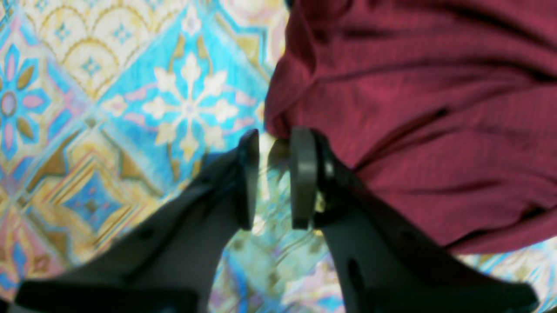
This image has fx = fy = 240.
- Work out how far point [228, 71] is from the camera's viewpoint.
(1) 4.6 cm
(2) 8.3 cm
(3) 14.8 cm
- 3
- Estimate how far from the lens point [175, 103] is.
(1) 15.0 cm
(2) 27.2 cm
(3) 49.3 cm
- 1
- Where along the depth axis is point [253, 273], counting from the camera?
(1) 11.0 cm
(2) 34.3 cm
(3) 16.1 cm
(4) 23.5 cm
- 3
- Estimate, in the real 3D scene, the distance from point [253, 273] to point [175, 103].
(1) 12.4 cm
(2) 6.7 cm
(3) 23.0 cm
(4) 42.8 cm
- 1
